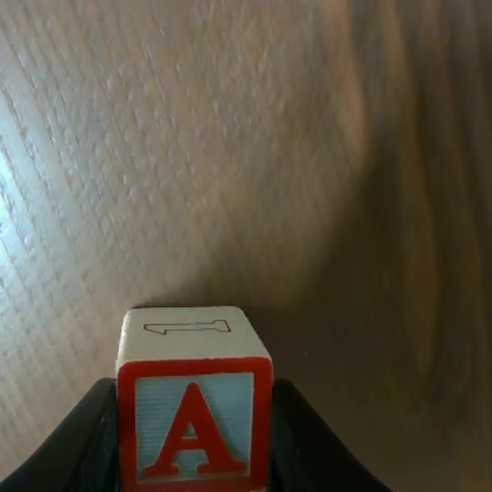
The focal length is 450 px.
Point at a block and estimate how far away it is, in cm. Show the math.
Position in the image: (194, 362)
Opposite edges: (118, 399), (269, 399)
Apparent size = 269 - 118 = 151 px
True size ≈ 2.9 cm
Depth = focal length × true size / apparent size = 450 × 2.9 / 151 = 8.6 cm
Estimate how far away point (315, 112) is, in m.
0.105
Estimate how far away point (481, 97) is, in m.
0.108
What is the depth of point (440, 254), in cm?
11.6
